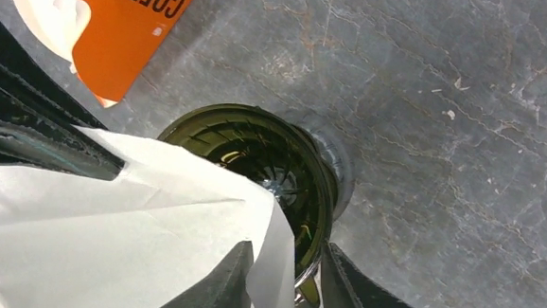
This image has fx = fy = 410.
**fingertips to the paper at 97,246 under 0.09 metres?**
Yes

